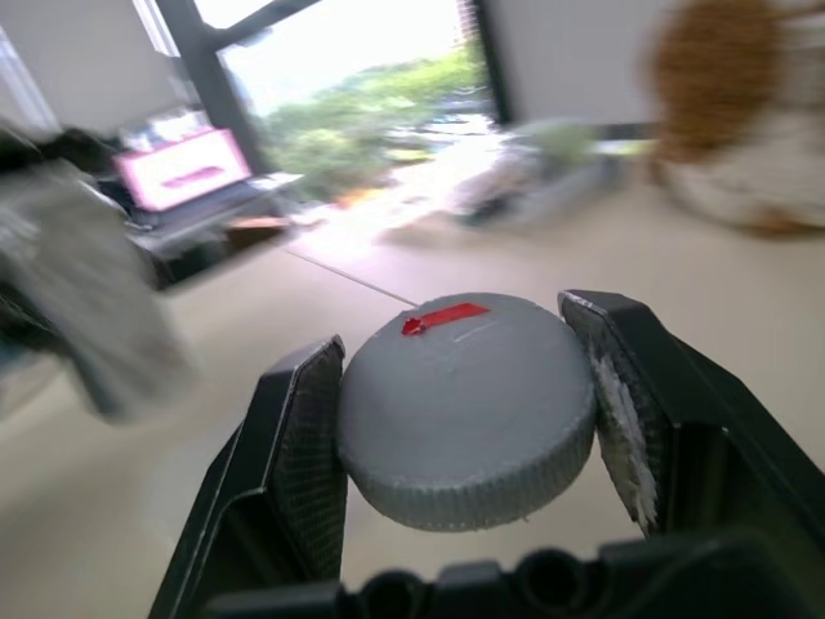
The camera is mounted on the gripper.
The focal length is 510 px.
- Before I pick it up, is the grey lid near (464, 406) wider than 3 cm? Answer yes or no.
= Yes.
